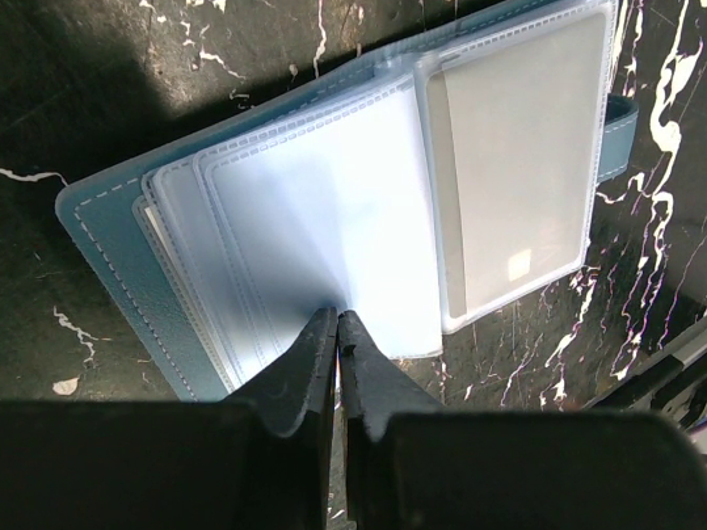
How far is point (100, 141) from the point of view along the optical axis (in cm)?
10.0

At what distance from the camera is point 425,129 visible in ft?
0.416

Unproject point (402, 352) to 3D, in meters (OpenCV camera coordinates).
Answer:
(0.016, 0.029, 0.170)

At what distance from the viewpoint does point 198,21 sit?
99 millimetres

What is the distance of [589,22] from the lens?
0.130 meters

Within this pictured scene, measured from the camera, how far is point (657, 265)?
271mm

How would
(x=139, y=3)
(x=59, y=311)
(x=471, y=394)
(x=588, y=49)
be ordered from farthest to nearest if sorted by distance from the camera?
(x=471, y=394)
(x=588, y=49)
(x=59, y=311)
(x=139, y=3)

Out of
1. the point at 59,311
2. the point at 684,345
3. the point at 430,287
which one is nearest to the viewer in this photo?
the point at 59,311

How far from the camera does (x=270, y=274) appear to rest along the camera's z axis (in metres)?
0.128

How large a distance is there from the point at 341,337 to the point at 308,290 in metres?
0.023

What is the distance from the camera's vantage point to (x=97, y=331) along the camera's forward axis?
0.120 meters

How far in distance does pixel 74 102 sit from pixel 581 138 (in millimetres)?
133

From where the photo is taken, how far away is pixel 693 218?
0.873ft

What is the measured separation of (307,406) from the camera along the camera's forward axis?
78 millimetres

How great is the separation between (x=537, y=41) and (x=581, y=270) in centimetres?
13.1

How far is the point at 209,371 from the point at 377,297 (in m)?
0.051

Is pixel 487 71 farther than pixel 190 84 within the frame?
Yes

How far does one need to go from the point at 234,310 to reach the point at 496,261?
3.35 inches

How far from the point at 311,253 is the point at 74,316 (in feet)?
0.189

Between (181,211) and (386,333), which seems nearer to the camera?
(181,211)

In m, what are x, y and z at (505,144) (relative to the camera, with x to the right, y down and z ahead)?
(0.042, -0.033, 0.140)

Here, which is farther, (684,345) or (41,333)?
(684,345)

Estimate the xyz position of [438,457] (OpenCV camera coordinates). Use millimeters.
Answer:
(5, 12, 32)
